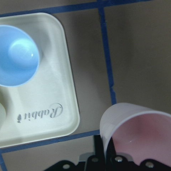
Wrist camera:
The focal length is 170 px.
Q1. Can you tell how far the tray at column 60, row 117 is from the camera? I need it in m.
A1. Approximately 0.318 metres.

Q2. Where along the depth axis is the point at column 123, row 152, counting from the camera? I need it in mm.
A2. Its depth is about 216 millimetres.

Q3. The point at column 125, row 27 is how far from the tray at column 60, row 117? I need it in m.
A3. I get 0.206 metres.

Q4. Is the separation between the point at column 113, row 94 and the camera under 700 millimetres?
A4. Yep

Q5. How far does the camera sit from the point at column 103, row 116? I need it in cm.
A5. 20.0 centimetres, roughly.

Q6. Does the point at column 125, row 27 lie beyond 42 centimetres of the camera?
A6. Nope

